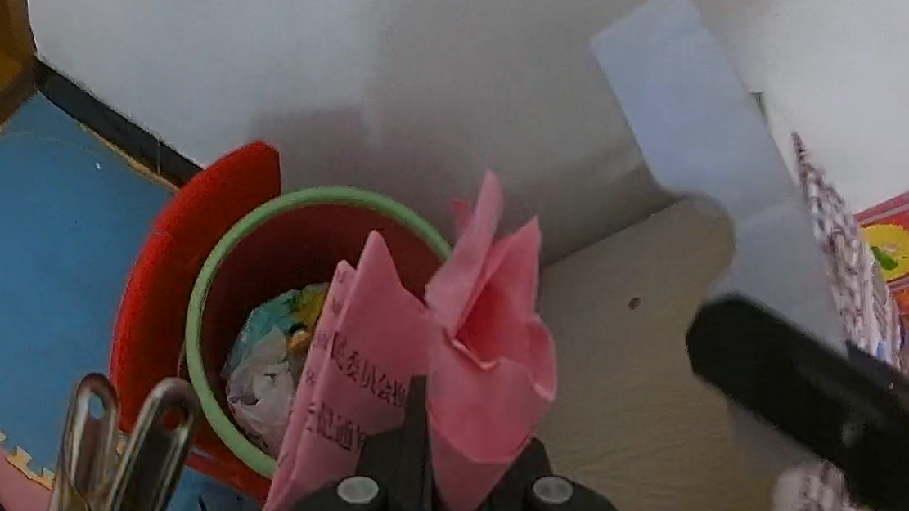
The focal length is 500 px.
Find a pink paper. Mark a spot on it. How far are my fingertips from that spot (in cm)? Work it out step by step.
Where the fingertips would meet: pixel (444, 393), depth ≈ 13.1 cm
Pink paper: pixel (490, 347), depth ≈ 8.4 cm
Ahead = object depth - fingertip depth = 8.4 - 13.1 = -4.7 cm
Right of the fingertips ≈ 0.8 cm
Down from the fingertips ≈ -2.0 cm
Straight-line distance = √(ahead² + right² + down²) = √((-4.7)² + 0.8² + (-2.0)²) = 5.2 cm
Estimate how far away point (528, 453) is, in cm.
9.2
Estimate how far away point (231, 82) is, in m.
0.55
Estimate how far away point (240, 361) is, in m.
0.42
